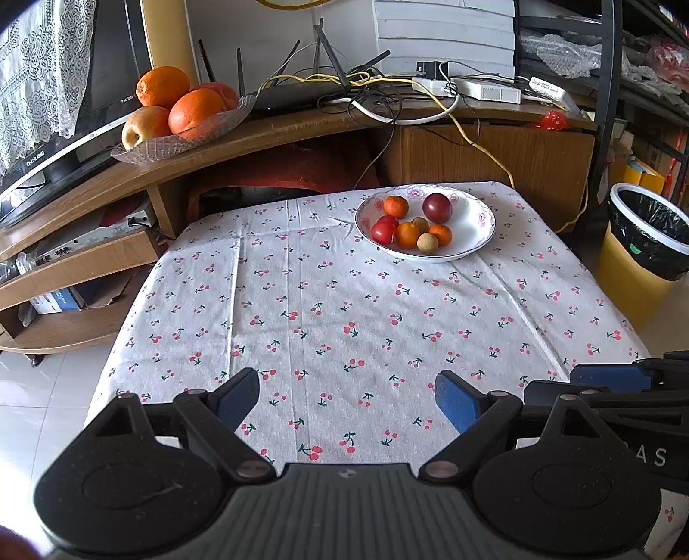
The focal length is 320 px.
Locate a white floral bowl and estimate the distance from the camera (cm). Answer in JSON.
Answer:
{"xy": [478, 224], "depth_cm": 39.6}

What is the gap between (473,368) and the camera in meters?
0.266

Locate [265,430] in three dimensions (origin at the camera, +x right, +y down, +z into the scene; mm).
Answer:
(-64, 107, 239)

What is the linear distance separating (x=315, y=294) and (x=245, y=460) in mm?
297

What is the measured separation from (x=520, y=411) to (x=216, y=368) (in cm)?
27.1

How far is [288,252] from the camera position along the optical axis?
41.7cm

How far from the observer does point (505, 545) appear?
3.6cm

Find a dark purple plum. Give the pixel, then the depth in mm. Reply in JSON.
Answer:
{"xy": [436, 207], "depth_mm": 405}

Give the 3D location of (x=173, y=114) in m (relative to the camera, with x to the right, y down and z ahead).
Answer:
(-0.237, -0.253, 0.342)

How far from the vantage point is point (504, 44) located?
1.914 ft

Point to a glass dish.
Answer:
(142, 149)

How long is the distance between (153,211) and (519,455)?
56.6 centimetres

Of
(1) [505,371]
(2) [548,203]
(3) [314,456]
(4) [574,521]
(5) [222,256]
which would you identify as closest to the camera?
(4) [574,521]

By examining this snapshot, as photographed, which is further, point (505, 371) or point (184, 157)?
point (184, 157)

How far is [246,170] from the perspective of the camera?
0.514 m

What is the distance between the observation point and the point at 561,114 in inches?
16.05

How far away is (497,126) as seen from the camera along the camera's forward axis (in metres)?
0.454

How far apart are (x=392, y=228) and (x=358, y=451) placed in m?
0.247

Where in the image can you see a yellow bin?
(646, 241)

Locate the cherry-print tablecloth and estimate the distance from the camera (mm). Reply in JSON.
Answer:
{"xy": [345, 310], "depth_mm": 334}

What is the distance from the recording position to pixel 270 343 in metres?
0.306

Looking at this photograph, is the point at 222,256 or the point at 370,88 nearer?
the point at 222,256
